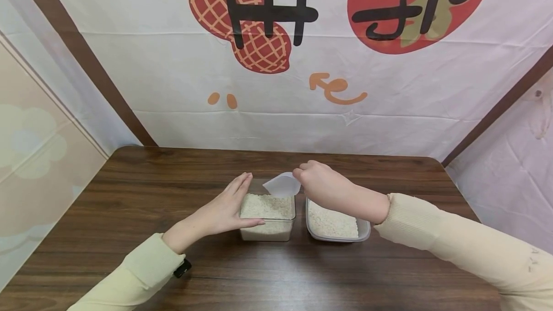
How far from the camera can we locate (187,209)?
1.748 ft

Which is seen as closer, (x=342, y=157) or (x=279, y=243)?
(x=279, y=243)

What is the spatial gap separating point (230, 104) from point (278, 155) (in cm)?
22.7

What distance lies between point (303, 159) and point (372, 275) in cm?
36.4

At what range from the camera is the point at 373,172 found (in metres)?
0.634

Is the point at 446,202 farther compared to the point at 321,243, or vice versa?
the point at 446,202

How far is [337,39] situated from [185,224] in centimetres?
46.3

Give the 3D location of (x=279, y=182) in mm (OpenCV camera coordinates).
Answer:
(6, 61, 439)

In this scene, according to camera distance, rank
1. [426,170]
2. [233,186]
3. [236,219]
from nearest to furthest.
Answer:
1. [236,219]
2. [233,186]
3. [426,170]

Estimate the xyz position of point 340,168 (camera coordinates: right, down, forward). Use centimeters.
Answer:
(19.1, 4.1, 64.4)

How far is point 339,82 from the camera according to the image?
0.495 m

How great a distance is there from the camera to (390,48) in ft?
1.425

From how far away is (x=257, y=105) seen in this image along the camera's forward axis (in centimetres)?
54.6

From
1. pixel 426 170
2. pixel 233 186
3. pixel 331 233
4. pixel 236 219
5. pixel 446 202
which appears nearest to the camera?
pixel 236 219

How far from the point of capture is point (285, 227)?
0.447m

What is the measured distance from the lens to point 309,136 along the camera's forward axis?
2.077ft

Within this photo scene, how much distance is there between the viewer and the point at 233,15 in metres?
0.385

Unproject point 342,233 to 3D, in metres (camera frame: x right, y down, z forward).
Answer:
(0.145, 0.190, 0.479)

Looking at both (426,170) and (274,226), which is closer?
(274,226)

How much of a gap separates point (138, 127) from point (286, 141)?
411mm

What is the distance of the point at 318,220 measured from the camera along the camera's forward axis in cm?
50.5

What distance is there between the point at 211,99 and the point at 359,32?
1.154 ft

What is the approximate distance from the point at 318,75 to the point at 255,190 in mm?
322
